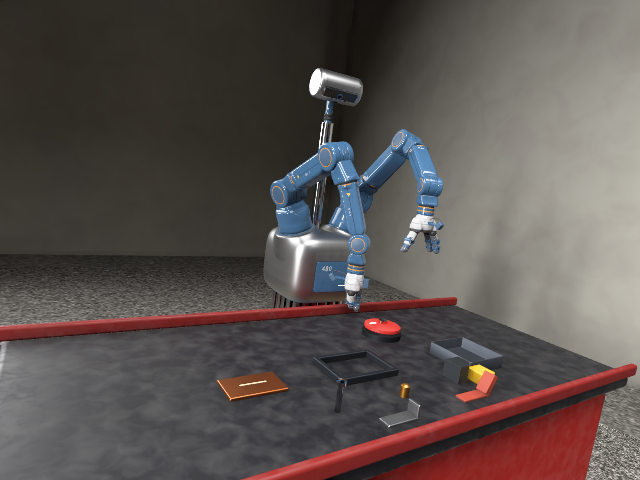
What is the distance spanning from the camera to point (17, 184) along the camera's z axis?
4692mm

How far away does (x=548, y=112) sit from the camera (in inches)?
154.36

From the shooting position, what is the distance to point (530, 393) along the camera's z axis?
0.953 meters

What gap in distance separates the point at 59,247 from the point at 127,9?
9.625 ft

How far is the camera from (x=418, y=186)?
1.464 metres

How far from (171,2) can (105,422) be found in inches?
224.87

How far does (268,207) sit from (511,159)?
3.490m

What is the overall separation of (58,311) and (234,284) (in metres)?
1.802

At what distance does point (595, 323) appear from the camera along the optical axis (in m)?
3.530

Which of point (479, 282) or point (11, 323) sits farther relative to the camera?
point (479, 282)

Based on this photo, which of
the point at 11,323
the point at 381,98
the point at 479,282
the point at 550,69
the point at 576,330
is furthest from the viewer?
the point at 381,98

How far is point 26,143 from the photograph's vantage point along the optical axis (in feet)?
15.310

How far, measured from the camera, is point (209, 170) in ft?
19.054

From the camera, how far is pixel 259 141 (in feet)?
20.071

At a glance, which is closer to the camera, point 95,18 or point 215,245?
point 95,18

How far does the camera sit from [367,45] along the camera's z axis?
244.83 inches

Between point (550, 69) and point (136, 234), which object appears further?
point (136, 234)

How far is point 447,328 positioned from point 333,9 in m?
6.214

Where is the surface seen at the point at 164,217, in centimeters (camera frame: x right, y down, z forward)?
(-207.9, -30.1, 560.4)

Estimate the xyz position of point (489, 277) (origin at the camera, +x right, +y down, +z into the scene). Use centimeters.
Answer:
(177.4, 39.2, 438.6)

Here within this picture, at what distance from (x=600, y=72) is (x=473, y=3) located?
1771mm

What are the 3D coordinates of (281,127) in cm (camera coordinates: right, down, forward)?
(-57.5, -168.0, 626.1)

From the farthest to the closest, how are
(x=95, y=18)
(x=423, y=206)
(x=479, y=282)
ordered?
1. (x=95, y=18)
2. (x=479, y=282)
3. (x=423, y=206)
